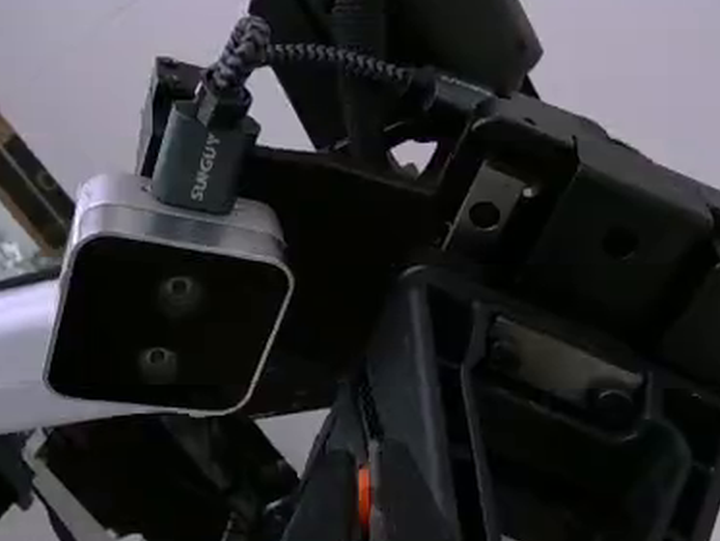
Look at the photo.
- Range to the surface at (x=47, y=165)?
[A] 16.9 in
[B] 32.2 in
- B
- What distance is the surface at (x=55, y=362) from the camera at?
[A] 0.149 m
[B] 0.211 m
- A
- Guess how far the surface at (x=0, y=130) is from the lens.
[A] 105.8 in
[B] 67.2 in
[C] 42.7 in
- A
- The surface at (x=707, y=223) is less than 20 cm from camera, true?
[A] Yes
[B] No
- A
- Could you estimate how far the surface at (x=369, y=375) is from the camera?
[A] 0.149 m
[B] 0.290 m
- A
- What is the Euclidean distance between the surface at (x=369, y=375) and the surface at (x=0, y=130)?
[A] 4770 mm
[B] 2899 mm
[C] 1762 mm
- B
